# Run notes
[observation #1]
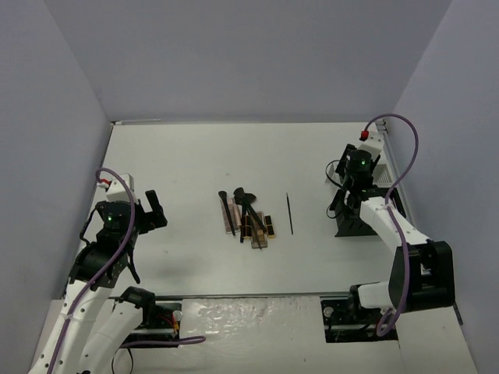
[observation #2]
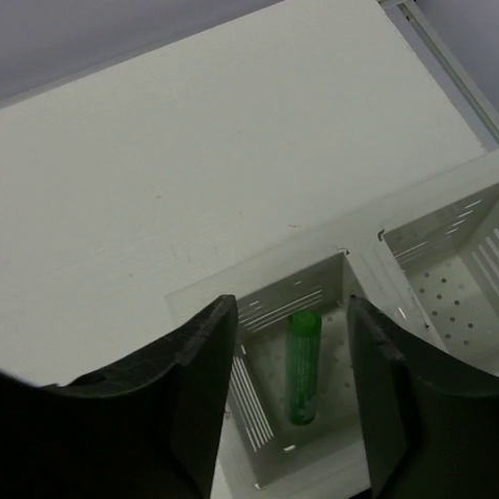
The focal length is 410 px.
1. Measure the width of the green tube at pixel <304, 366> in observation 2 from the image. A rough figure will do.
About 19 mm, judging by the image.
